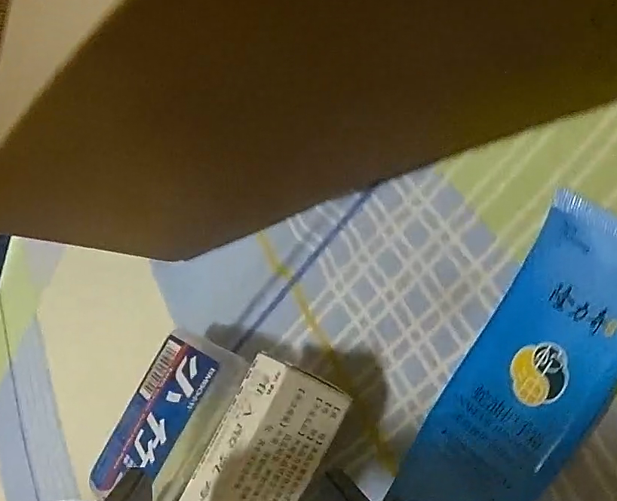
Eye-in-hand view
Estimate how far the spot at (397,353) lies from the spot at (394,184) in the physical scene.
6.0 centimeters.
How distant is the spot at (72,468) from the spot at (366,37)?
33.0 centimeters.
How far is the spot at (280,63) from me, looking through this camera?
12.9 centimeters.
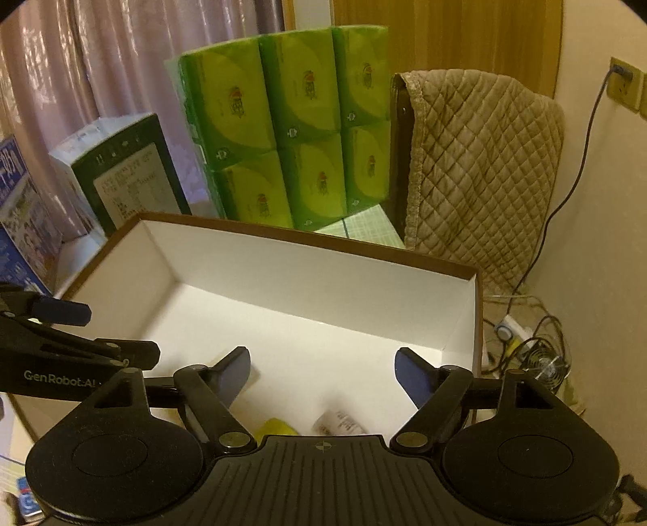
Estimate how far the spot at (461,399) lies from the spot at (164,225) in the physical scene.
30.8 centimeters.
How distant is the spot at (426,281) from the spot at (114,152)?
35.2 centimeters.
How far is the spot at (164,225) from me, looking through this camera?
28.4 centimeters.
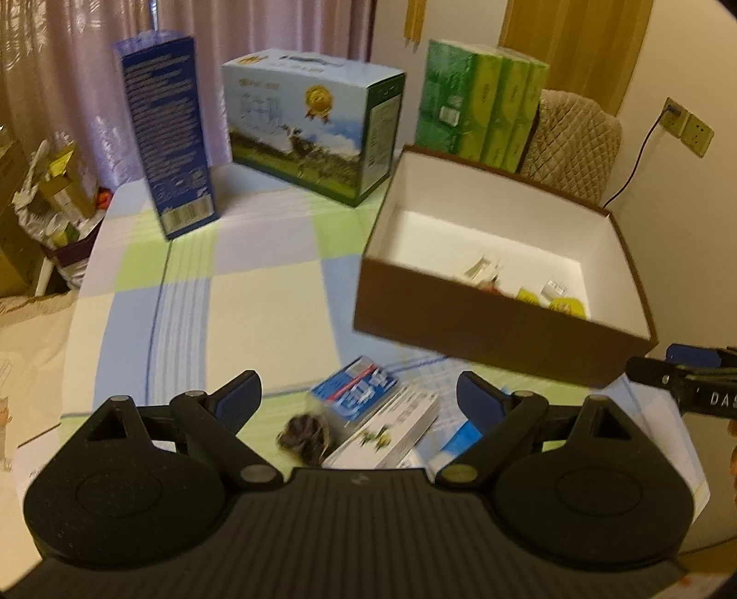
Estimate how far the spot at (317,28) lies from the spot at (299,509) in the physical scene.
145.4 centimeters.
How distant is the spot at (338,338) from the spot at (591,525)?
35.0 centimeters.
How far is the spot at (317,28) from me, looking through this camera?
103.5 centimeters.
